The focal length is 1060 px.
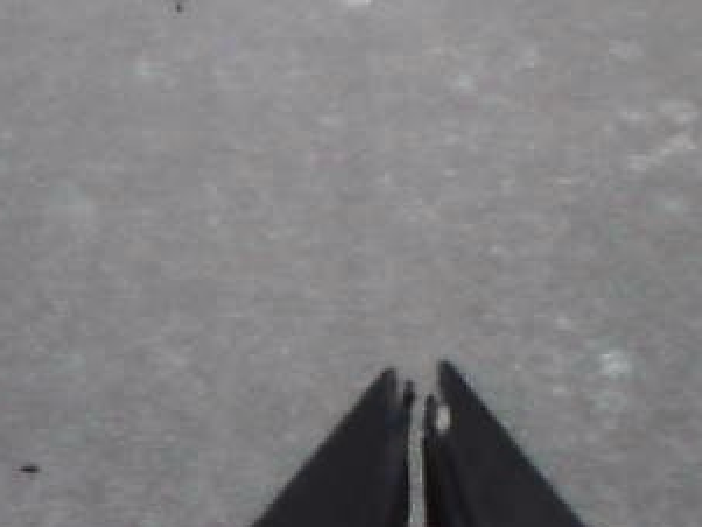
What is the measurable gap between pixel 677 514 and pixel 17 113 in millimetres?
260

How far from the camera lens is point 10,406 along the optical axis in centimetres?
27.8

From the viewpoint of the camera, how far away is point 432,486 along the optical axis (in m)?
0.106

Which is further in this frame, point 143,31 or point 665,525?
point 143,31

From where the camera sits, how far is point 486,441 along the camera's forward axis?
109 mm

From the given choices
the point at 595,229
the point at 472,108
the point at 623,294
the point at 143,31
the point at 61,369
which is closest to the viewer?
the point at 61,369

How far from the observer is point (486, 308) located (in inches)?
12.32

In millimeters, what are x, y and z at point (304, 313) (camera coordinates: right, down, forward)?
(-13, 14, 308)

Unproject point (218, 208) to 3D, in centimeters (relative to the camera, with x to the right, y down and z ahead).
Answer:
(-4.3, -1.8, 34.5)

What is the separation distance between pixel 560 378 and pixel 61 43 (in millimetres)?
248

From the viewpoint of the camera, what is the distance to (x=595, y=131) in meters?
0.393

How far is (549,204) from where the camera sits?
35.6 centimetres

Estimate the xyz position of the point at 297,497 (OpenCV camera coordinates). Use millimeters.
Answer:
(-5, 21, 98)

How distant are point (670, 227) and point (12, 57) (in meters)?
0.255

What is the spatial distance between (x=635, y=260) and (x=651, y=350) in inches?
1.64

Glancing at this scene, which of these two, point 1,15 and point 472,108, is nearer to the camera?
point 472,108

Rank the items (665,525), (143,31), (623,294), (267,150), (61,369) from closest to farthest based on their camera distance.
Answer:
(665,525) < (61,369) < (623,294) < (267,150) < (143,31)

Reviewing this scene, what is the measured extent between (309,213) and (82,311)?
79mm

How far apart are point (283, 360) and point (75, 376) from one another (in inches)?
2.12

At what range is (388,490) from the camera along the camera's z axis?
99mm

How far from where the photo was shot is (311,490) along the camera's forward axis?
0.324 feet

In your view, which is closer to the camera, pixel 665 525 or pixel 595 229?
pixel 665 525

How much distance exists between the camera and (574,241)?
1.115 feet
